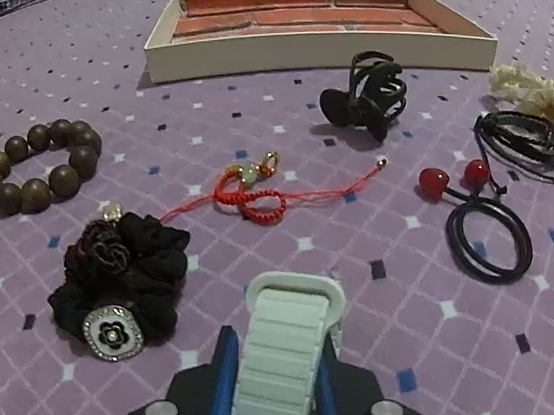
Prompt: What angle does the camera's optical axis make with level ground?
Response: Roughly 42°

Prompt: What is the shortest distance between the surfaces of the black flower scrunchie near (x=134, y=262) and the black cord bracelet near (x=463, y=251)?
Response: Roughly 0.116 m

